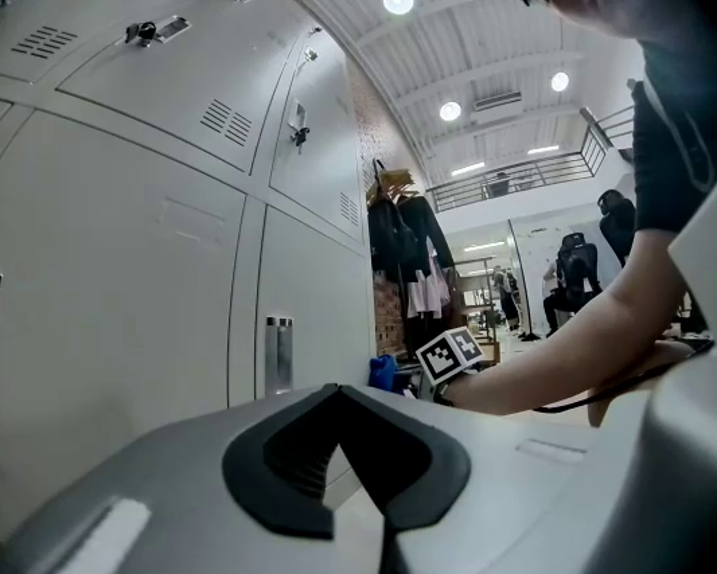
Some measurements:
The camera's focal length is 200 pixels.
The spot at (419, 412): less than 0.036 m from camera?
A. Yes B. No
B. No
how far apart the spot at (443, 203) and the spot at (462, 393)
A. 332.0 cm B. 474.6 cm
B. 474.6 cm
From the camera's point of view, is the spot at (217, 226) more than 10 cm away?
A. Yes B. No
A. Yes
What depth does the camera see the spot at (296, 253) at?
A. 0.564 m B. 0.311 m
B. 0.311 m
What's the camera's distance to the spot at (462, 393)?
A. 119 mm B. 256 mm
B. 256 mm
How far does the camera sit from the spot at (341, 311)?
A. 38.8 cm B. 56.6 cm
A. 38.8 cm
